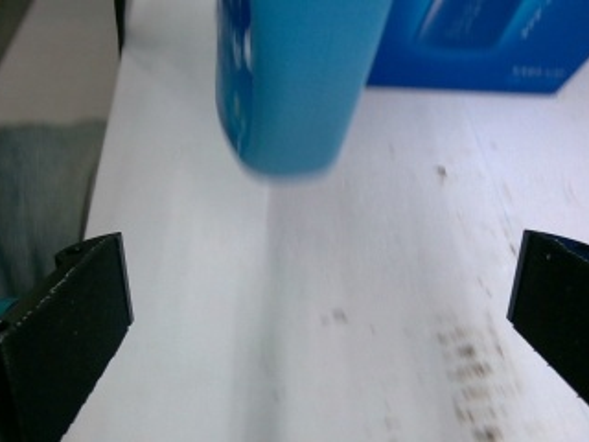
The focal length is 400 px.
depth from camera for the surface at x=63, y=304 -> Roughly 70 mm.
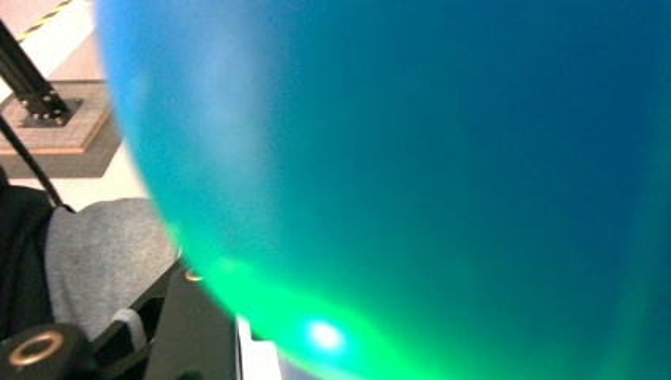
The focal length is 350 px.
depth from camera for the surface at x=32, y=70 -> Roughly 1622 mm.
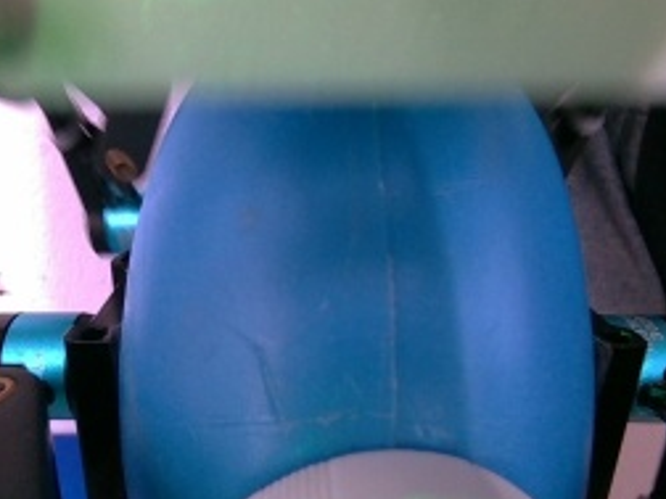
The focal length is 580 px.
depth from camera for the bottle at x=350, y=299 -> Roughly 66 mm.
